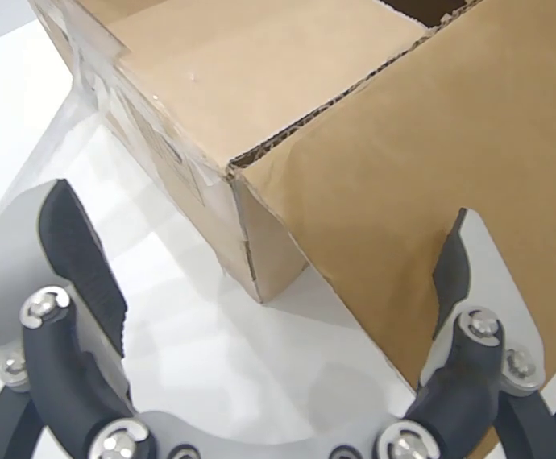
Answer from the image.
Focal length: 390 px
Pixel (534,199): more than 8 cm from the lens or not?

Yes

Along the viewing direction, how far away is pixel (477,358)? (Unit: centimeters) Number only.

8.3

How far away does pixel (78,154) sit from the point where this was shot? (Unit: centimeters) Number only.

32.6

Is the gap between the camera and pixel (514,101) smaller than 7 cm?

No

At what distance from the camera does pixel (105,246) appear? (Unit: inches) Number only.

11.4

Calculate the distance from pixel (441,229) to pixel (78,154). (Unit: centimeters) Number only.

30.8

